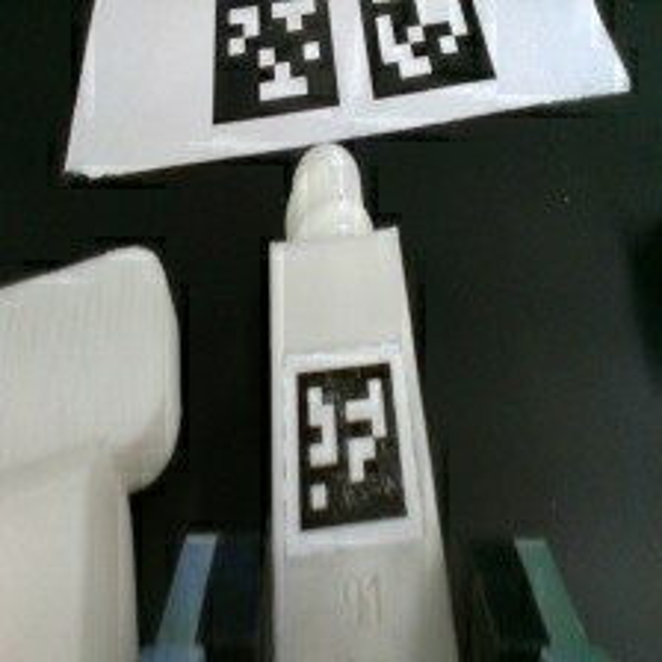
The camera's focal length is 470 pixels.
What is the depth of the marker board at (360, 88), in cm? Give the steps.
True size ≈ 21.2 cm
Opposite edges: (81, 88), (625, 88)
Size in pixels = 625 - 81 = 544 px
Depth = focal length × true size / size in pixels = 470 × 21.2 / 544 = 18.3 cm
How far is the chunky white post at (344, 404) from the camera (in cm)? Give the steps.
True size ≈ 2.7 cm
Opposite edges: (274, 406), (422, 402)
Size in pixels = √((422 - 274)² + (406 - 402)²) = 148 px
Depth = focal length × true size / size in pixels = 470 × 2.7 / 148 = 8.6 cm
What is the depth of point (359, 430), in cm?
8.2
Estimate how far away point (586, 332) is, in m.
0.140
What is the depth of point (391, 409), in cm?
8.4
